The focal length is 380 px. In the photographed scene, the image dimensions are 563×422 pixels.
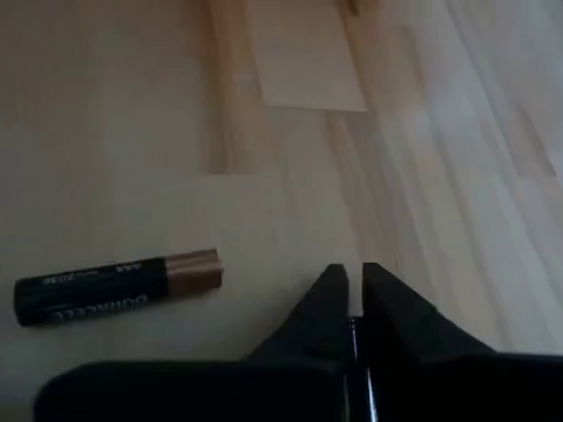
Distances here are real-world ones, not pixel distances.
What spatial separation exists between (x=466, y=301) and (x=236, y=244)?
67 millimetres

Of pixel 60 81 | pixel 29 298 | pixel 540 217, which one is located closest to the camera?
pixel 29 298

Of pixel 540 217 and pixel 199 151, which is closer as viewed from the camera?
pixel 199 151

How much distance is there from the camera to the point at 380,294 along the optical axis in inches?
3.16

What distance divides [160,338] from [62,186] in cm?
4.1

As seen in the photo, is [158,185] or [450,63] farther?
[450,63]

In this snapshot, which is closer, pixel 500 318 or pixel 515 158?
pixel 500 318

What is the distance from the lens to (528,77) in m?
0.160

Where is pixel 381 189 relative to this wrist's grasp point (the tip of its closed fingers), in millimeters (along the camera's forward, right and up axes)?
(2, 12, 26)

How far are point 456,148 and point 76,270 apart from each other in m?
0.119

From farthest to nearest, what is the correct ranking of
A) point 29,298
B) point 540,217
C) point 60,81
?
point 540,217
point 60,81
point 29,298

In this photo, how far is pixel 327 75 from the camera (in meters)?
0.122

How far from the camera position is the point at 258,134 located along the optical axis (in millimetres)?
110

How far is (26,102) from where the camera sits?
0.094 meters

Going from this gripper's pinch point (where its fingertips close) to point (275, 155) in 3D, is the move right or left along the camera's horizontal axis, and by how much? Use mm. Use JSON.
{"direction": "left", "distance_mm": 19}

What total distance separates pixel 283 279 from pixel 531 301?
0.264ft

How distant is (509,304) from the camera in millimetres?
110

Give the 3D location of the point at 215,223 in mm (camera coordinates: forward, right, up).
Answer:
(98, -17, -3)

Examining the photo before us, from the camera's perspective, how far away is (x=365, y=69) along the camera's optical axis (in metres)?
0.128

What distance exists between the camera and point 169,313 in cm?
8.8

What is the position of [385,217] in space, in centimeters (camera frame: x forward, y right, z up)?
(10.7, 3.0, -0.2)

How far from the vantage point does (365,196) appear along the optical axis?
0.354 feet

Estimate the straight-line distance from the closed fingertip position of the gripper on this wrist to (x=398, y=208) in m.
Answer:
0.026

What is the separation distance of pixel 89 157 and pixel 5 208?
0.020 meters

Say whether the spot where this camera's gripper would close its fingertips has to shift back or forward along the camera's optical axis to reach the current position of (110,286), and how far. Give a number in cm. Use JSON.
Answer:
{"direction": "back", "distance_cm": 2.5}

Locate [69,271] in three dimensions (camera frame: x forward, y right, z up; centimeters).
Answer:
(8.6, -4.6, -1.3)

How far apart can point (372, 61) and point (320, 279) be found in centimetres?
8.2
